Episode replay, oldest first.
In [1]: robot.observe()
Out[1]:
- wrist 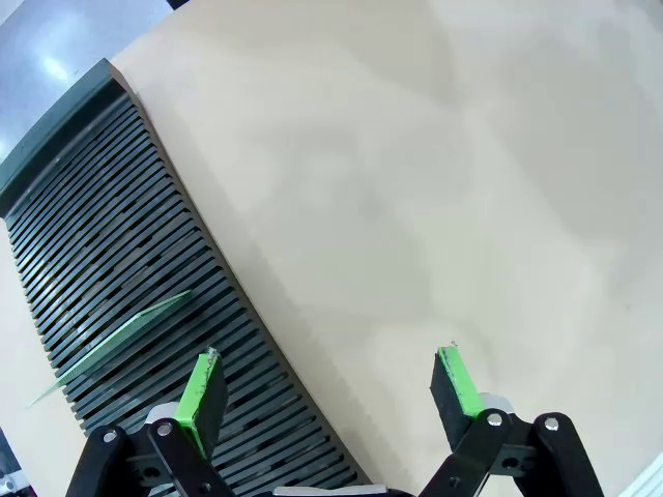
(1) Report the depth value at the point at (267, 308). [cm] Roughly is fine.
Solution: Roughly 25 centimeters
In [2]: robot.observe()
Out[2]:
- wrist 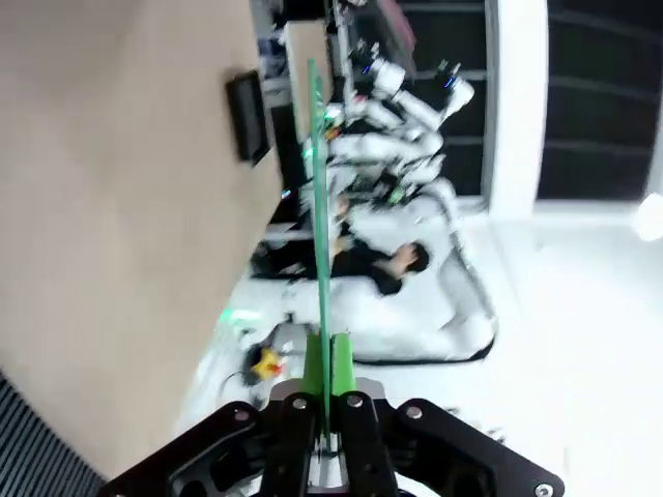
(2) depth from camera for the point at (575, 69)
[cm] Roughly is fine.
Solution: Roughly 371 centimeters
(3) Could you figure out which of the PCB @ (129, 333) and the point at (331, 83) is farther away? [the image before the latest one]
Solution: The point at (331, 83)
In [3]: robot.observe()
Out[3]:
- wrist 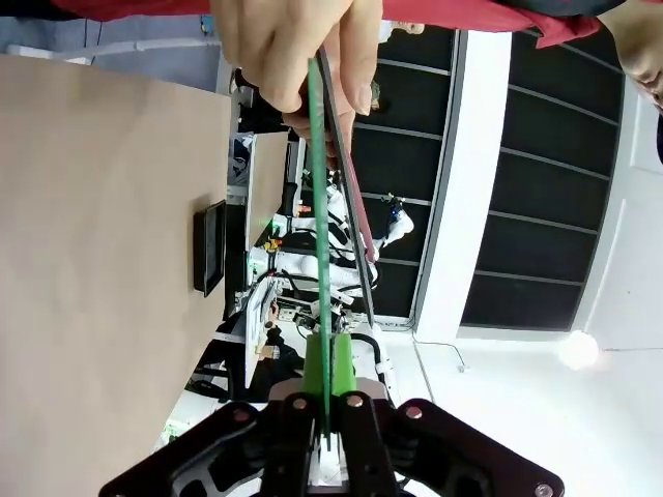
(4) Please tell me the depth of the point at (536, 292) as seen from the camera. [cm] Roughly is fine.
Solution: Roughly 522 centimeters
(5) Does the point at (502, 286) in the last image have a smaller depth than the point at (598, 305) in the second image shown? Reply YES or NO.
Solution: NO
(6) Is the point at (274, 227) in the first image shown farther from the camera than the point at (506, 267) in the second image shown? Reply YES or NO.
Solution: NO
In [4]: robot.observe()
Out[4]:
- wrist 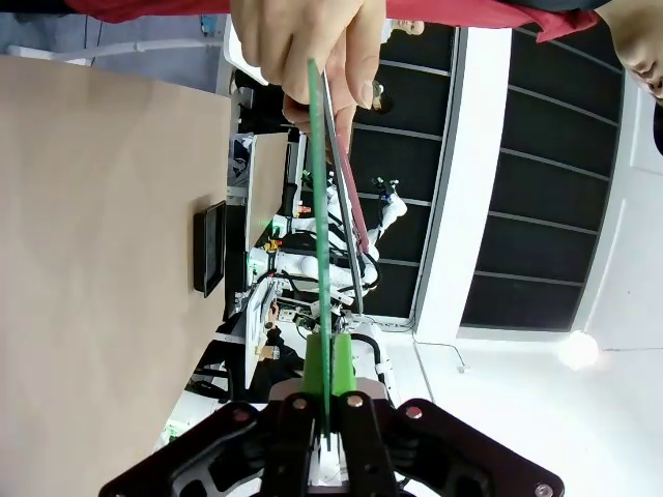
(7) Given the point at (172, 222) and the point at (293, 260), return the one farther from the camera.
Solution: The point at (293, 260)
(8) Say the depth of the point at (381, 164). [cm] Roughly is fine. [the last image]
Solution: Roughly 467 centimeters
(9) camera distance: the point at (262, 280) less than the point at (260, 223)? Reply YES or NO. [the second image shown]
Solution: NO
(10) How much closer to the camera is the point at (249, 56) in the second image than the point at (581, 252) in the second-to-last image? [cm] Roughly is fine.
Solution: 423 centimeters
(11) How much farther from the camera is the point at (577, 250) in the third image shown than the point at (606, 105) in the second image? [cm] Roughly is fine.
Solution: 109 centimeters
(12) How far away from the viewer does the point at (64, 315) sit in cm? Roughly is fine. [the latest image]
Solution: Roughly 31 centimeters
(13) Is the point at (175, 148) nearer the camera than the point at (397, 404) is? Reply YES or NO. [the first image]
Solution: NO
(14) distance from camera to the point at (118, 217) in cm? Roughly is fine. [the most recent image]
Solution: Roughly 41 centimeters
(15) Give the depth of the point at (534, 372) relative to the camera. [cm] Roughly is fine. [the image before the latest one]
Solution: Roughly 452 centimeters
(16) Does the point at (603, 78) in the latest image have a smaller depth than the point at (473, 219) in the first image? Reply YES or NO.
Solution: NO
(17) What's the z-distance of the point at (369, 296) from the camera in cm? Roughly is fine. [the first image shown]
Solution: Roughly 24 centimeters
